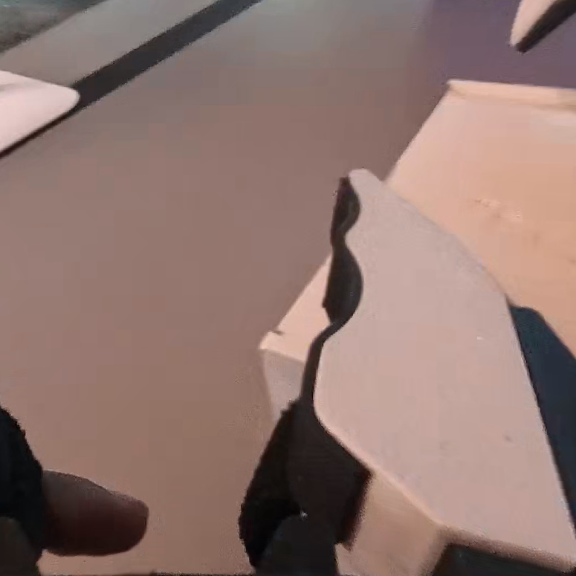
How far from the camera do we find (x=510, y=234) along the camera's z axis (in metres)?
0.192

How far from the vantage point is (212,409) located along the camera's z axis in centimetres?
21.8

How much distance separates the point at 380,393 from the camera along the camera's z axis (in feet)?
0.265

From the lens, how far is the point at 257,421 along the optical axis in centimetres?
21.4

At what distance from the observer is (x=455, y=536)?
2.70 inches

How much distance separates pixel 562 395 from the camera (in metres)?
0.086
